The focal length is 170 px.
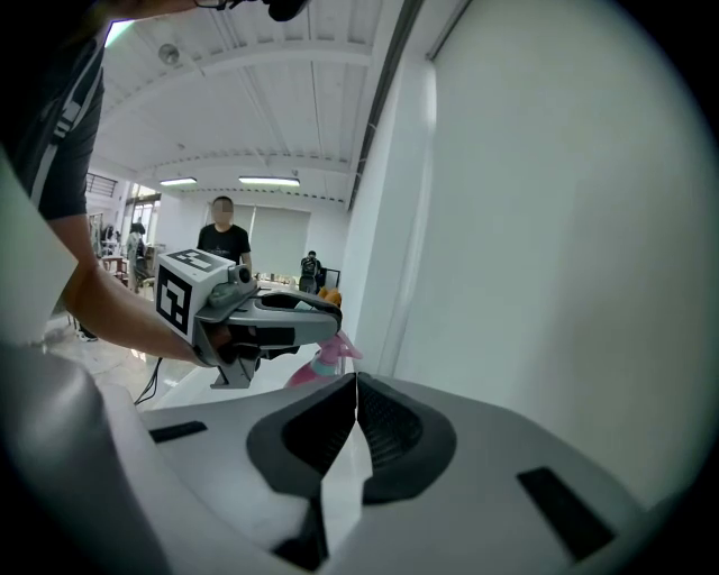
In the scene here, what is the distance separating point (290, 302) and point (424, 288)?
0.491m

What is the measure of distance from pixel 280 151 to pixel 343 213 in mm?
1928

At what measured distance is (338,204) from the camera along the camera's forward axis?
3.658 m

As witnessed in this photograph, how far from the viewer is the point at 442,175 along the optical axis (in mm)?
485

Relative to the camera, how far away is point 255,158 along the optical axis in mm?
2088

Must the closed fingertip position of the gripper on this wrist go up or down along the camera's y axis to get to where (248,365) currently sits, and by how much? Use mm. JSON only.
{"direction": "down", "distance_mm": 22}

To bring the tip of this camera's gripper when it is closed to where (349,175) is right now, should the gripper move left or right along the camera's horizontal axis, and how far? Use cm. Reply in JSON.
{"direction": "left", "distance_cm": 13.6}

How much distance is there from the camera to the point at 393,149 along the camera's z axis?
528mm

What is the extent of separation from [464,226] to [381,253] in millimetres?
291

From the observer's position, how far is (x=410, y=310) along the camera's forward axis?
627mm

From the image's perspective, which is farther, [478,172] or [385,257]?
[385,257]

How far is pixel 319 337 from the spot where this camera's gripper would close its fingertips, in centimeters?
4.9

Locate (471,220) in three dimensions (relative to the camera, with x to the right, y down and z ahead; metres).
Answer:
(0.274, -0.173, 0.351)

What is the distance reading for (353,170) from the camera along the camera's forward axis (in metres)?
2.165

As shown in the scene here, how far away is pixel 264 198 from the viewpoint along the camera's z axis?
3.576 m

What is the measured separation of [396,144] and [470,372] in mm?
778

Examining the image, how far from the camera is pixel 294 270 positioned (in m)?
4.172

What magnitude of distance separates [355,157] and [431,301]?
2.253 m

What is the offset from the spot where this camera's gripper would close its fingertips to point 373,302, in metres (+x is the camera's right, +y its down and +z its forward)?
(0.061, -0.011, 0.518)

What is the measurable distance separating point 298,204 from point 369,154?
2577 mm

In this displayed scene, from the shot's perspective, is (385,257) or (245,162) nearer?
(385,257)

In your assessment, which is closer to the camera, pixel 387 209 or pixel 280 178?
pixel 387 209

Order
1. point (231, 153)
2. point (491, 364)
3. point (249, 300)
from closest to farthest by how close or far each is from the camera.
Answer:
point (249, 300) → point (491, 364) → point (231, 153)

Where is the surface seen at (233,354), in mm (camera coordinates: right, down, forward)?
(-118, 59, 132)

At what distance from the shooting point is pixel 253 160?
82.30 inches

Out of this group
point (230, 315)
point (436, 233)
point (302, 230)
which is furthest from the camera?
point (302, 230)

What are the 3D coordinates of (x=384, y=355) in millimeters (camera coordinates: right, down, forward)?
(105, 262, 664)
